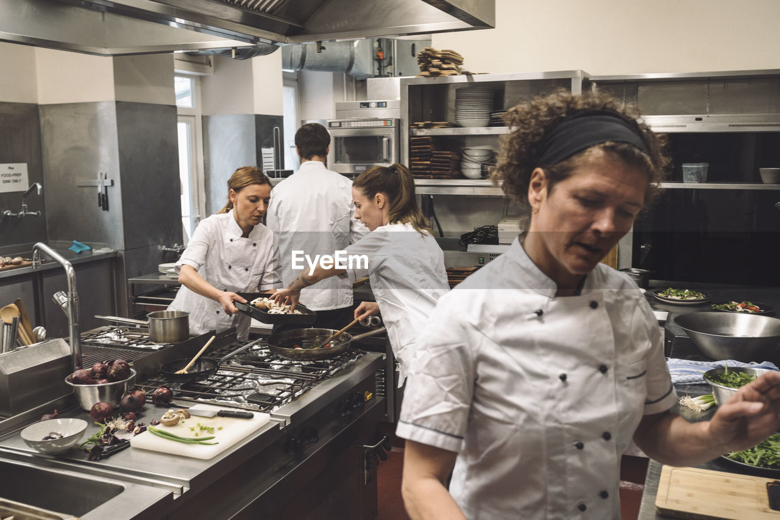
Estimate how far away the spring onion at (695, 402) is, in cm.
202.0
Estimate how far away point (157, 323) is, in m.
2.732
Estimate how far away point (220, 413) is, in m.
2.049
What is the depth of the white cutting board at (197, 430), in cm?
190.4
